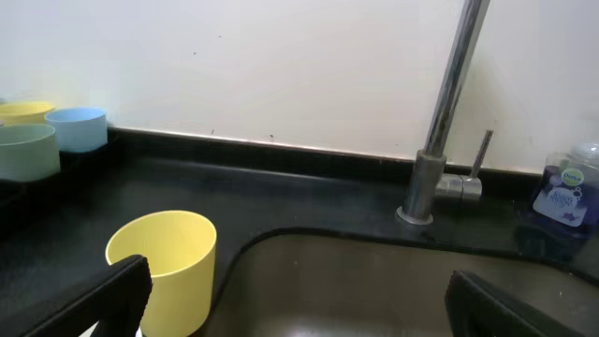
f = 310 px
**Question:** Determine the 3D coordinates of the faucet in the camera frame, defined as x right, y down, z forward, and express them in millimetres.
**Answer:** (173, 16, 396)

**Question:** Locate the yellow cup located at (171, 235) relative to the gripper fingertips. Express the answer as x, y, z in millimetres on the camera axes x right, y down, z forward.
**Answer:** (-109, 24, 164)

